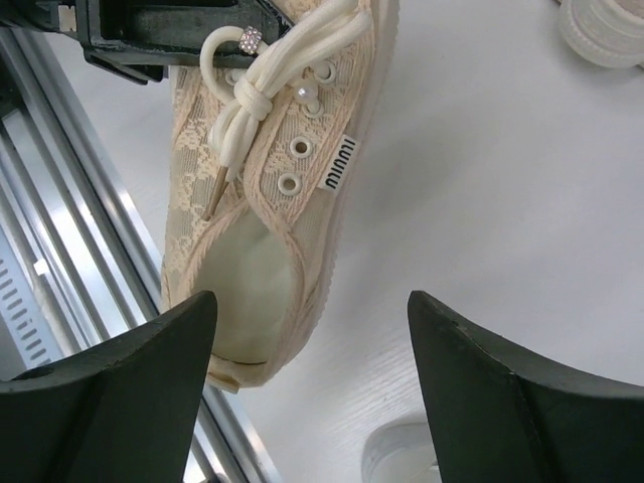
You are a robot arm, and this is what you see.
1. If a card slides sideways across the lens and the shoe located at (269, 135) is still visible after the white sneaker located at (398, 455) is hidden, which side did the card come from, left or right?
right
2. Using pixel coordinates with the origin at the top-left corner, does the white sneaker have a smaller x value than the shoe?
no
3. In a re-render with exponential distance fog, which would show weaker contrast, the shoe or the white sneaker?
the white sneaker
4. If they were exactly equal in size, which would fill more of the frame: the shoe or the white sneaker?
the shoe
